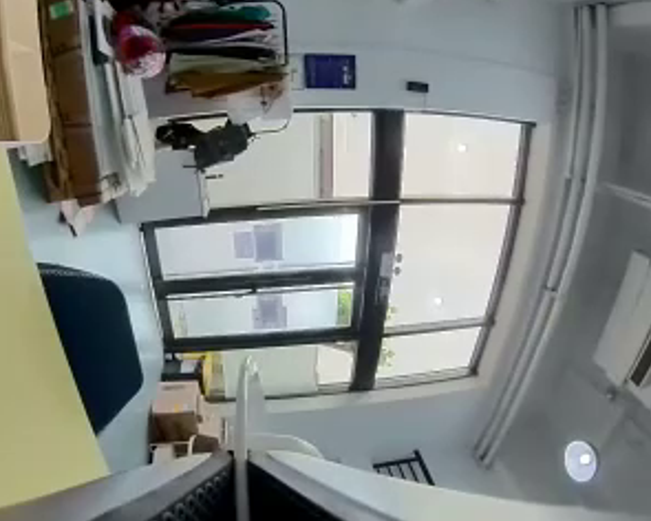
i need the depth for pixel x=524, y=217
I need it in cm. Just the number. 417
Pixel x=455, y=349 and pixel x=140, y=442: which one is nearer to the camera? pixel x=140, y=442
Depth of pixel x=212, y=288 from the viewer, in cm? Just the number. 350
Please estimate how far pixel x=524, y=217 lies from pixel x=168, y=285. I need it in cm. Just the number. 437
Work out how far pixel x=168, y=285 is from the camera's viewpoint. I need it in cm. Just the number. 335
Pixel x=274, y=343 is less than 200cm from camera, true? Reply YES or NO. NO.
If I'm looking through this camera, how far away is pixel x=287, y=190, in cm? Just the number. 336
What's the straight distance from pixel x=455, y=349 over to pixel x=140, y=442, in cm? Just the number. 432
